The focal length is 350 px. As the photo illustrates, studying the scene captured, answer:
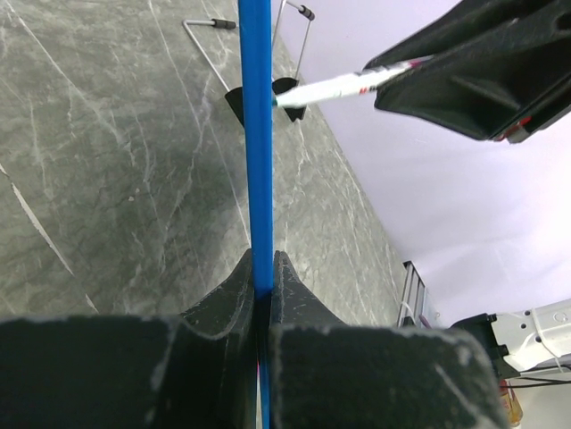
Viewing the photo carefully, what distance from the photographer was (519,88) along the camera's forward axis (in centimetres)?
17.5

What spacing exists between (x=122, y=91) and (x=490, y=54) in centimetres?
27.9

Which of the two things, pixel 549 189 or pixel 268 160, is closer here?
pixel 268 160

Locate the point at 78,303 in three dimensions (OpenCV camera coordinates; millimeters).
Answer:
(-124, 52, 208)

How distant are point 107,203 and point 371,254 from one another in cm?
47.9

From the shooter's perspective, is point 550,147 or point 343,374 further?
point 550,147

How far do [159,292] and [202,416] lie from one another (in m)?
0.222

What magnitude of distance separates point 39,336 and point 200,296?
0.259 m

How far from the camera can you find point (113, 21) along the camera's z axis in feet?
1.075

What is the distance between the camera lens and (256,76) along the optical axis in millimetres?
67

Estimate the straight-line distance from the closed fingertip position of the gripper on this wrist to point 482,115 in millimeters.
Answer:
142

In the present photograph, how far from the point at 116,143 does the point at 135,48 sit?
12.2cm

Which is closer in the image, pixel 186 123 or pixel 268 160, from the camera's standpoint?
pixel 268 160

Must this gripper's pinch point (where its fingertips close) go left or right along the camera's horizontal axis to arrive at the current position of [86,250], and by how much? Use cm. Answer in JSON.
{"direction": "left", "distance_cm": 12.2}

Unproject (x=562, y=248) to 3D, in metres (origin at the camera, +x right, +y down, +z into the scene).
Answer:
(0.545, 0.061, 0.676)

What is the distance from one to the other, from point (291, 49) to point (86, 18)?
19.64 inches

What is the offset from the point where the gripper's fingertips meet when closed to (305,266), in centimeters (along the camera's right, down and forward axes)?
(3.2, 4.4, 28.2)

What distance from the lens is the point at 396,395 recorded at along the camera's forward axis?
3.1 cm

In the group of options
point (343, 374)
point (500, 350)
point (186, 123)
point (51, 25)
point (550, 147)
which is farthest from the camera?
point (550, 147)

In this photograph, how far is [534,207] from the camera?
668mm

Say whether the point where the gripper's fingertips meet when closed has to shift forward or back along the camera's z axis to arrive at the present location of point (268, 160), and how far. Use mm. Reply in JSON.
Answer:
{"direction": "back", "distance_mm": 70}

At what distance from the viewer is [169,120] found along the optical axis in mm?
336

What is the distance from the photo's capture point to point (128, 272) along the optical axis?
9.52 inches

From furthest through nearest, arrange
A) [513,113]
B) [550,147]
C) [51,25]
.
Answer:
1. [550,147]
2. [51,25]
3. [513,113]

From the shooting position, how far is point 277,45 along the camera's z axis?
0.667 metres

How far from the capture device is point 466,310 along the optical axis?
0.799m

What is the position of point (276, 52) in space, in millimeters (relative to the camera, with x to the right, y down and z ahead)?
(-15, -305, 646)
